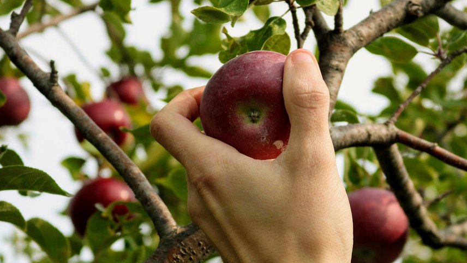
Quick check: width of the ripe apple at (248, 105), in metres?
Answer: 0.068 metres
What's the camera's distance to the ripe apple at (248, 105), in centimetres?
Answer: 63.4 centimetres
